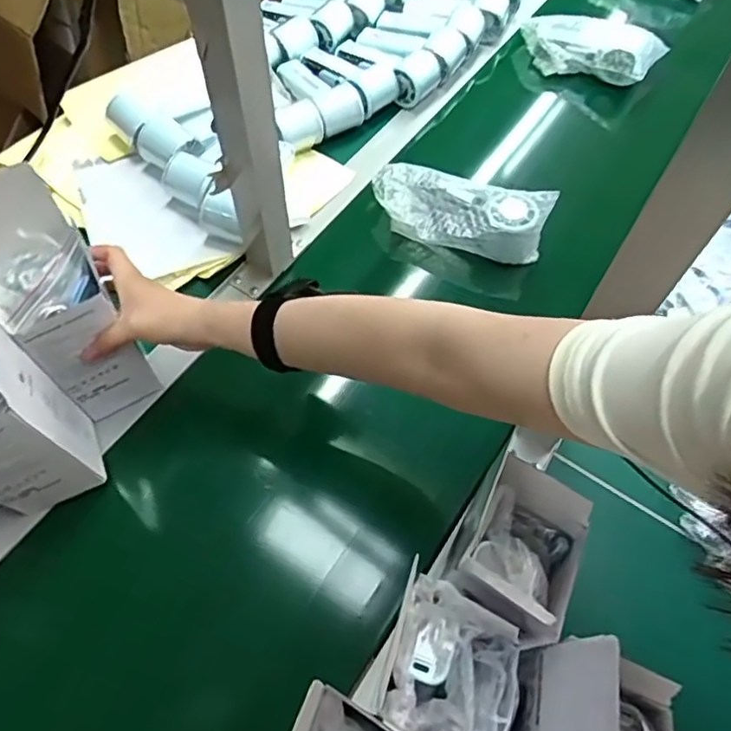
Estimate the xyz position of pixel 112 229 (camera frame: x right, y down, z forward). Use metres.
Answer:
(-0.301, -0.163, 0.709)

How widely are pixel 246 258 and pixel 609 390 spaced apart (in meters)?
0.480

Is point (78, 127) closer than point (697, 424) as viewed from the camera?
No

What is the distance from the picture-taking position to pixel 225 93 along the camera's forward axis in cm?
47.9

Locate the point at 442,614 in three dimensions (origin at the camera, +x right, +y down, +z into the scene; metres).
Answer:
(0.043, 0.139, 0.349)

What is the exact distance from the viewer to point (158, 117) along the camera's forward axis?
27.97 inches

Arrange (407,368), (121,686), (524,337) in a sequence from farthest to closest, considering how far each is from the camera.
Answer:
(121,686), (407,368), (524,337)

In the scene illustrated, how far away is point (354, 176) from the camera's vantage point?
76.4 cm

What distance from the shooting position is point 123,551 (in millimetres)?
739

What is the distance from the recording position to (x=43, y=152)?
715mm

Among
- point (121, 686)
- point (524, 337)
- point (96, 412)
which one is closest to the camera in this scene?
point (524, 337)

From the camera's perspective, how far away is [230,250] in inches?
26.62

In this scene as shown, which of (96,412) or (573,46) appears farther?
(573,46)

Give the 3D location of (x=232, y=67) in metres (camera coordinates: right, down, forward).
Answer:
(-0.102, -0.229, 0.452)

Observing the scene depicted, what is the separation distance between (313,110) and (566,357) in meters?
0.567

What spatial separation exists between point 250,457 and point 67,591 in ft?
0.840

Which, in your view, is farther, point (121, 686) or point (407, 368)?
point (121, 686)

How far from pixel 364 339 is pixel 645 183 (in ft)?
3.216

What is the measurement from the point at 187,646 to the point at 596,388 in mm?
646

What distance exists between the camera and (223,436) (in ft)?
2.301

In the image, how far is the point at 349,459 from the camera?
708 millimetres

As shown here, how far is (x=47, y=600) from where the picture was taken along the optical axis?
69.4 cm

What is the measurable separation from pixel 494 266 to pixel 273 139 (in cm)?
30.6
